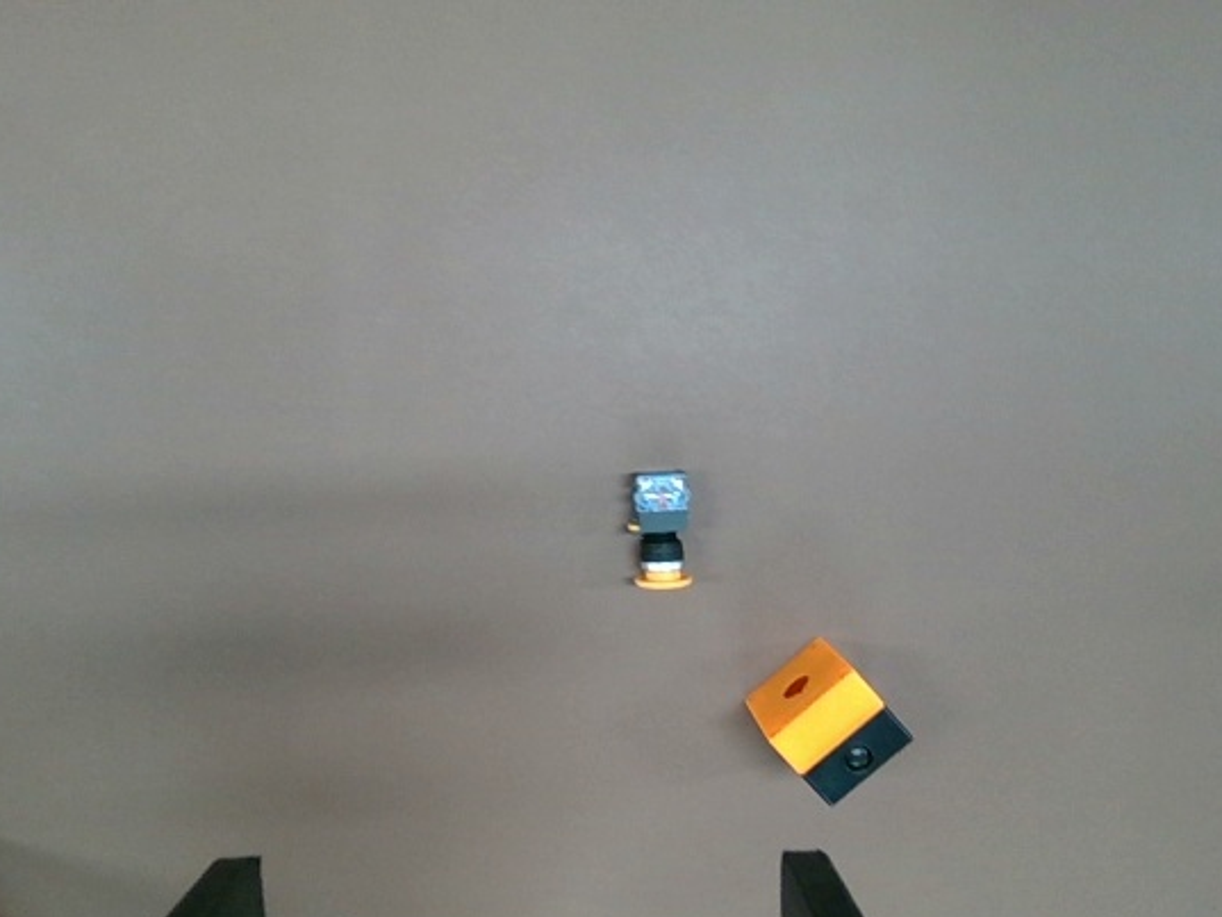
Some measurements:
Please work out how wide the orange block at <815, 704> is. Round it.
0.07 meters
